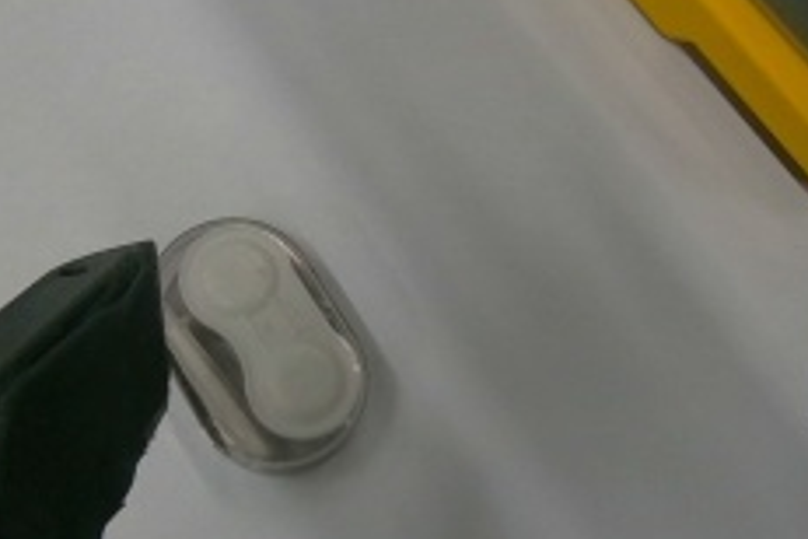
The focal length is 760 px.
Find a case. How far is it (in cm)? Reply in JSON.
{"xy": [264, 344], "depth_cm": 18.0}
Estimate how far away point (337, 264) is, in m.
0.208
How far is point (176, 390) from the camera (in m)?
0.190
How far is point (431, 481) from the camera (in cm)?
19.1
